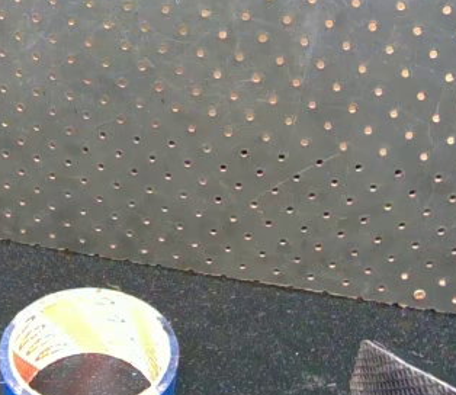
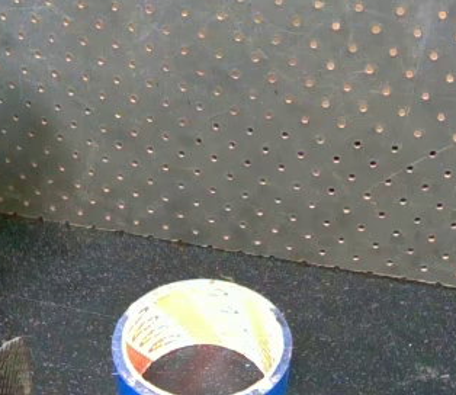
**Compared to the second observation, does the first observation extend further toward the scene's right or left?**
right

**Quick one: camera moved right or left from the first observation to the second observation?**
left

